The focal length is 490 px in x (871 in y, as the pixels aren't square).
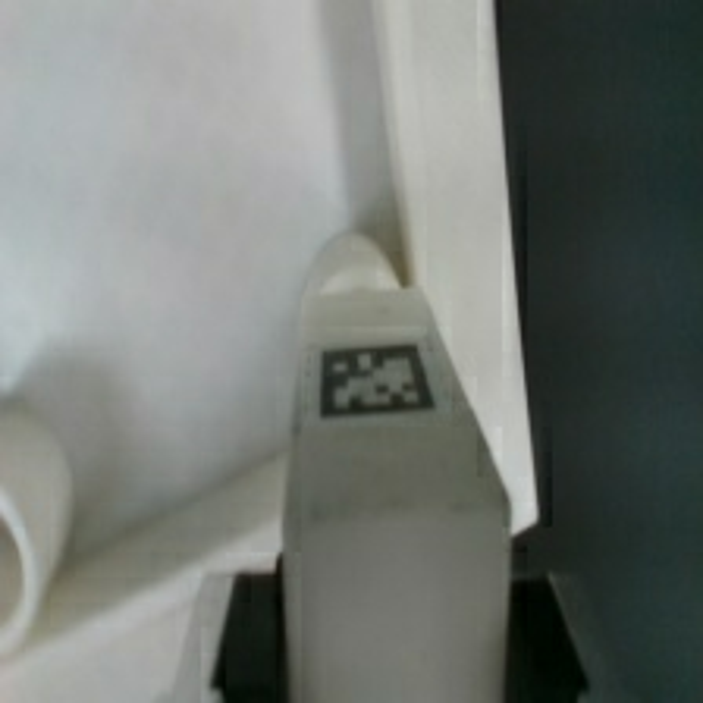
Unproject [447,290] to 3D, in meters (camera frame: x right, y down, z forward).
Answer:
(0.026, -0.009, 0.140)

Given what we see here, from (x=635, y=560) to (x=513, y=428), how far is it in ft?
0.272

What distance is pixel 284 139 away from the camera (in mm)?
154

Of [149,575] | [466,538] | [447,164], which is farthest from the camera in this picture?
[149,575]

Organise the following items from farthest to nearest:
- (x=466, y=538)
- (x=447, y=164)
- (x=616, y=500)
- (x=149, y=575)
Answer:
(x=616, y=500) → (x=149, y=575) → (x=447, y=164) → (x=466, y=538)

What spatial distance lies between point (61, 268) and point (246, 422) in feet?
0.207

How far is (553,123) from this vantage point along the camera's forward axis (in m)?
0.161

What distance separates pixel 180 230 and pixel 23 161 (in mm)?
46

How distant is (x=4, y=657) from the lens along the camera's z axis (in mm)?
152

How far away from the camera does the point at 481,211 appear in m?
0.137

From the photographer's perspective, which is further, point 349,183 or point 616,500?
point 616,500

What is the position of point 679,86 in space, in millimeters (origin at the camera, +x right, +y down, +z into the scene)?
(106, -48, 162)

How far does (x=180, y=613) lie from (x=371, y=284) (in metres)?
0.082

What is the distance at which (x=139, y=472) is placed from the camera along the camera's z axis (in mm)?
170

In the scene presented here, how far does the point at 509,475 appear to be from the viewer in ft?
0.502

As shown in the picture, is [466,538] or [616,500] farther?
[616,500]

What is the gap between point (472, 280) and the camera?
0.140 metres

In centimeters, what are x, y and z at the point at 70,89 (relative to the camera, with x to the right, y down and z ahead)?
(-8.4, -4.3, 14.7)

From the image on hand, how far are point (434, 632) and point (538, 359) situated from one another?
12.2cm

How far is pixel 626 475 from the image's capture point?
0.615ft

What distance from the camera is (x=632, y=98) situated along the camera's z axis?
6.37 inches

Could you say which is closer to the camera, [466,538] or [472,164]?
[466,538]
